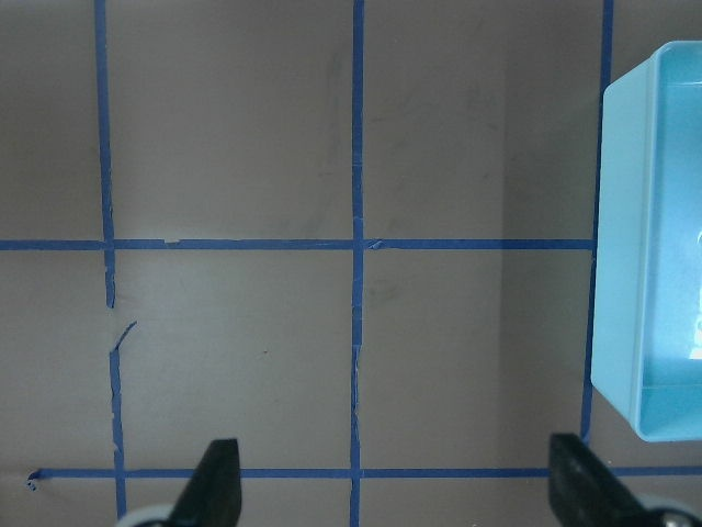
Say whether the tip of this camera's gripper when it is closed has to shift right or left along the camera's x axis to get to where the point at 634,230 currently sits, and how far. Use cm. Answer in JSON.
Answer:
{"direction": "right", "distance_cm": 22.3}

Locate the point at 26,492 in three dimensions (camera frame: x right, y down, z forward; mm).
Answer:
(-348, 245, 529)

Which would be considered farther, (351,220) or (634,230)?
(351,220)

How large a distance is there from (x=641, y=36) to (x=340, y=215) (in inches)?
13.21

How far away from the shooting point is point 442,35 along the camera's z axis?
18.95 inches

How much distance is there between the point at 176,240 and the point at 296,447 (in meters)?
0.245

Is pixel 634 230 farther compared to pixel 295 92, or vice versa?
pixel 295 92

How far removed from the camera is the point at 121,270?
1.652ft

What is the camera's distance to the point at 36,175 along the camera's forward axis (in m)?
0.491

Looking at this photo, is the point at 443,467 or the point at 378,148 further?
the point at 443,467

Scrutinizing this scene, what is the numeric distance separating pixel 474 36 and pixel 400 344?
30.7 cm

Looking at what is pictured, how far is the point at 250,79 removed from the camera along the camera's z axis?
48.4 cm

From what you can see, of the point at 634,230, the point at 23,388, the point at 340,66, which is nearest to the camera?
the point at 634,230

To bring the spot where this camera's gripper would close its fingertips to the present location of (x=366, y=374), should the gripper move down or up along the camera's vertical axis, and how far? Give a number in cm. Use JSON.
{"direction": "down", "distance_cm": 5.8}

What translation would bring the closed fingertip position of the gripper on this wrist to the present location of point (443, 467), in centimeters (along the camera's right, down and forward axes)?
(7.9, 15.7, 37.2)

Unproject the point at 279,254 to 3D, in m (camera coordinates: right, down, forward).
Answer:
(-0.078, -0.006, 0.504)

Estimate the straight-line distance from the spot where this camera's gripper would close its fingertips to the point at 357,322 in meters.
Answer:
0.354

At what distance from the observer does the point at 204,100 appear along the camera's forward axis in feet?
1.593

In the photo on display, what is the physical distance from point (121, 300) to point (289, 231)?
0.598 ft

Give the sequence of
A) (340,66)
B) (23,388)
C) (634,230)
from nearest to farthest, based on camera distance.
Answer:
1. (634,230)
2. (340,66)
3. (23,388)

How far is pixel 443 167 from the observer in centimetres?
49.6

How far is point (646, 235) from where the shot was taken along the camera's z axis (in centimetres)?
40.8

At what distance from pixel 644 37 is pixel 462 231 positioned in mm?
252

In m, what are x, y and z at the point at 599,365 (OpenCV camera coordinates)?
(0.236, 0.102, 0.495)

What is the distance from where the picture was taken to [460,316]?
514 millimetres

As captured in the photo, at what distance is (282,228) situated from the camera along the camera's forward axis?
50.1 centimetres

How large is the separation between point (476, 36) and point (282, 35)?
0.184 metres
